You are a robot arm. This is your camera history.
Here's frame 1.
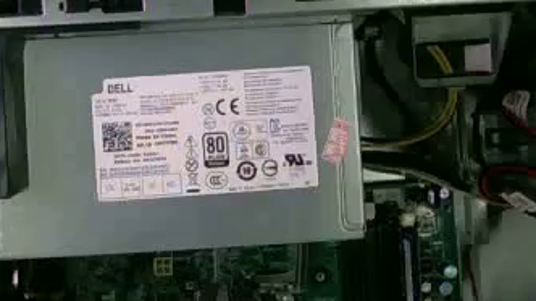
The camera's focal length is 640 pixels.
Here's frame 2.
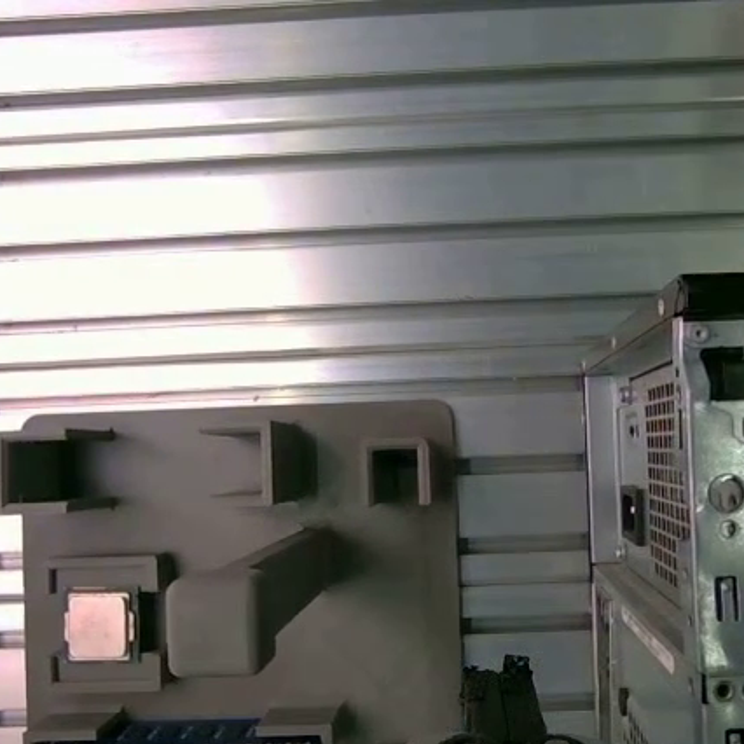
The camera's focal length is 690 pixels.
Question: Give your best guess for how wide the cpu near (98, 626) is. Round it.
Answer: It measures about 3 centimetres.

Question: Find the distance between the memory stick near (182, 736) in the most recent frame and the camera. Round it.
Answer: Roughly 32 centimetres from the viewpoint.

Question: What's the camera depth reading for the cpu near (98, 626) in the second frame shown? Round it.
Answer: That's 33 centimetres.

